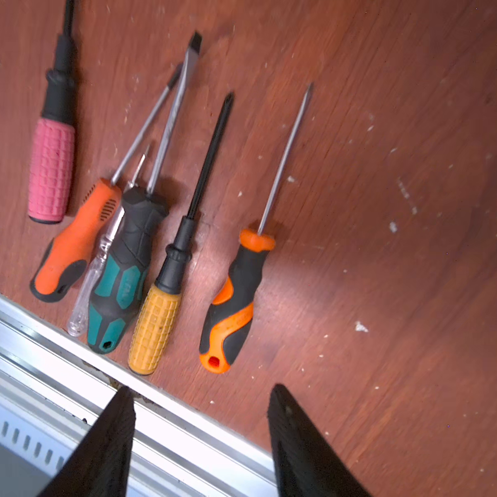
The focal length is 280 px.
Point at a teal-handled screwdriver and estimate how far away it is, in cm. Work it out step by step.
Location: (116, 297)
Opposite edges: (98, 353), (201, 37)
Apparent size = √((201 - 98)² + (353 - 37)²) = 332 px
Actual size ≈ 17.5 cm
Distance = focal length · actual size / apparent size = 280 · 17.5 / 332 = 14.8 cm
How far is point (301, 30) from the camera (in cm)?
13.4
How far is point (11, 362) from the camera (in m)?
0.227
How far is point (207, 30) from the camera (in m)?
0.142
